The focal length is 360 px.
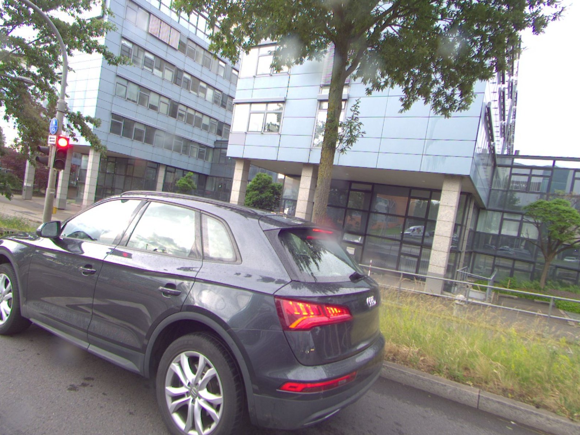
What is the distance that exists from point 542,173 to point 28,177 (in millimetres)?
48684

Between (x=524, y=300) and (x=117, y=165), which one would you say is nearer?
(x=524, y=300)

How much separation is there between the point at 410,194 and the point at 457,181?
665cm

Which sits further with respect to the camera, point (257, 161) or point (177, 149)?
point (177, 149)

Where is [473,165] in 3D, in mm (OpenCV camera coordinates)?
(7826, -2113, 15805)

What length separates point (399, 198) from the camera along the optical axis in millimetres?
23526

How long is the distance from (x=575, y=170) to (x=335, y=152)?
2798 centimetres

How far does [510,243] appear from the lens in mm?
28051

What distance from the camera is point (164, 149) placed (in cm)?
3792

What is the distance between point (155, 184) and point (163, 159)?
8.99ft

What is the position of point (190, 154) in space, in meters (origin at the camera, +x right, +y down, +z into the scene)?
(-11.59, -7.01, 41.23)

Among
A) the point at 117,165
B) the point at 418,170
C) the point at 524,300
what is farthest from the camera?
the point at 117,165

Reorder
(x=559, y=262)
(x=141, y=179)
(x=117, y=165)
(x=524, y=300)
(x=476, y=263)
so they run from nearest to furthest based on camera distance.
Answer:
(x=524, y=300), (x=559, y=262), (x=476, y=263), (x=141, y=179), (x=117, y=165)

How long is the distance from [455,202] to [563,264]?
15.9 meters

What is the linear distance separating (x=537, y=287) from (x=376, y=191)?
10.5 meters

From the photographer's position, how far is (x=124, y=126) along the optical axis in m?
38.5

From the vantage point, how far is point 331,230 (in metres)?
3.21

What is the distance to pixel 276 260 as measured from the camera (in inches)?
92.5

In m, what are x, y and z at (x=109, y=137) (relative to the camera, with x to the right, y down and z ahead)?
(-16.74, -7.09, 32.45)

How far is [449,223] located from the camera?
16.6 metres

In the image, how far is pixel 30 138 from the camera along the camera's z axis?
13.6 meters

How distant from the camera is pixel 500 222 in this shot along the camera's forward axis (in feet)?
93.6

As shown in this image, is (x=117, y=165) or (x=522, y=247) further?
(x=117, y=165)
